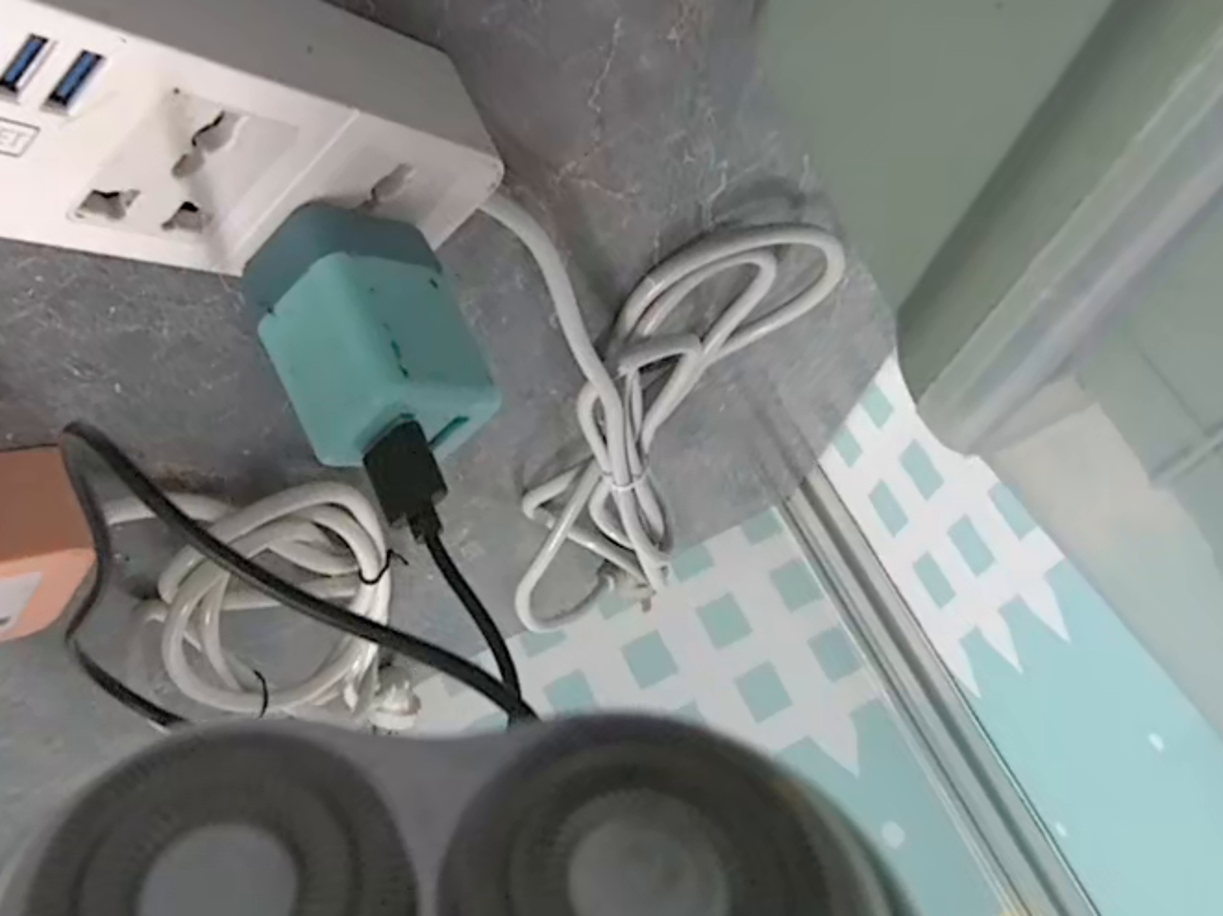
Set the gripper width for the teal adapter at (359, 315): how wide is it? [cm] Best guess: 4 cm.
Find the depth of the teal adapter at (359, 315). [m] 0.24 m, roughly.
